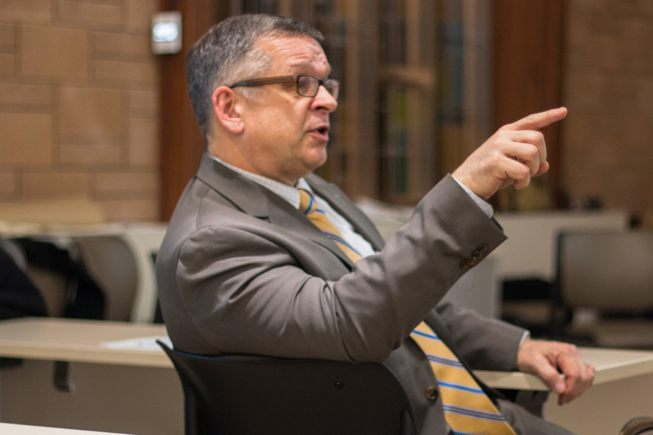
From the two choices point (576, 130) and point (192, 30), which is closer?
point (192, 30)

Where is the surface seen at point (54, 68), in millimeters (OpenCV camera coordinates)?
(-1162, -636, 8845)

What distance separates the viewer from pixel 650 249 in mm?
8679

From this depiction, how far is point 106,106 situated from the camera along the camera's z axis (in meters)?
9.24

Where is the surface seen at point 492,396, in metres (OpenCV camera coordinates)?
(0.31, 0.34, 3.91)

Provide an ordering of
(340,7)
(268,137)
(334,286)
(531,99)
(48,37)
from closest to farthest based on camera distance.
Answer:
(334,286) → (268,137) → (48,37) → (340,7) → (531,99)

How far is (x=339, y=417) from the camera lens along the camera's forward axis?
10.2 feet

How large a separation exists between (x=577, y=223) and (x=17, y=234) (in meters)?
5.89

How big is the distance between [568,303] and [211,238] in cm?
561

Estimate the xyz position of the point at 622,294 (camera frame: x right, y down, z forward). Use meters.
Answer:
(1.24, 0.32, 8.61)

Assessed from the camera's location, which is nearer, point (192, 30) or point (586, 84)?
point (192, 30)

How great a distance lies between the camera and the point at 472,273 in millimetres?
9546

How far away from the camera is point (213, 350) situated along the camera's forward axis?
129 inches

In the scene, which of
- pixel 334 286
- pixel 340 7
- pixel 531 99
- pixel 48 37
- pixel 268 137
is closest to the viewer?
pixel 334 286

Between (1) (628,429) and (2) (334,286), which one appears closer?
(2) (334,286)

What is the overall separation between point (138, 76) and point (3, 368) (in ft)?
15.6

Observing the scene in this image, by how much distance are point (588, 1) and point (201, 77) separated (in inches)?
450

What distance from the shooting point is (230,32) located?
12.0 ft

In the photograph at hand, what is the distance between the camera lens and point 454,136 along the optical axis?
43.2 feet

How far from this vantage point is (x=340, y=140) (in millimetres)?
11525

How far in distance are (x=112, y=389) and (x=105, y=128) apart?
457 cm

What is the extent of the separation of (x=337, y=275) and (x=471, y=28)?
33.4 feet

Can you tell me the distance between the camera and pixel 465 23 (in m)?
13.3
